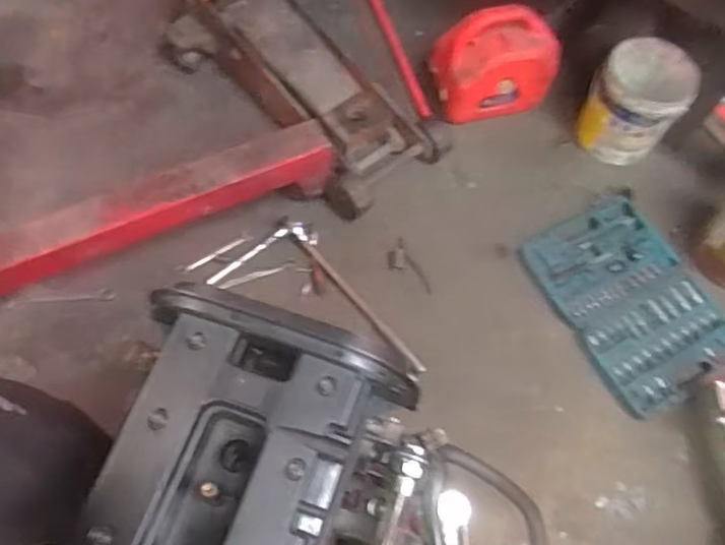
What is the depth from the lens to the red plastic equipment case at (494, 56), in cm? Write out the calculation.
Opposite edges: (427, 61), (560, 61)
Actual size across the line of sight: about 27.9 cm
Apparent size = 560 - 427 = 133 px
Focal length: about 650 px
Depth = focal length * actual size / apparent size = 650 * 27.9 / 133 = 136.4 cm
